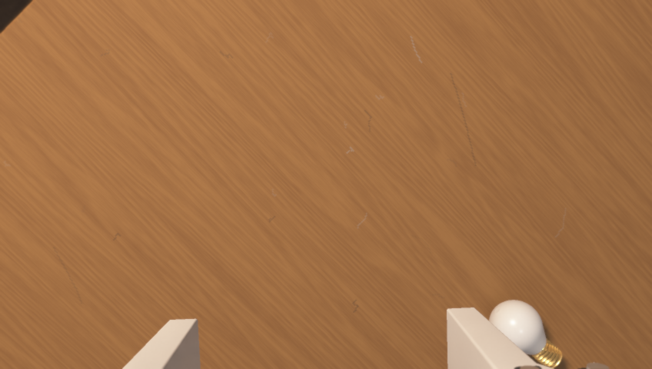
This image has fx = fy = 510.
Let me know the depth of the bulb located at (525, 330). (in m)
It's 0.244 meters away.
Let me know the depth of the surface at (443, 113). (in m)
It's 0.257 meters away.
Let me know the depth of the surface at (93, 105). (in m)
It's 0.250 meters away.
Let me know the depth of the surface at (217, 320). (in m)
It's 0.264 meters away.
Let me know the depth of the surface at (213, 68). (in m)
It's 0.251 meters away.
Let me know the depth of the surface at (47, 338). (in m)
It's 0.261 meters away.
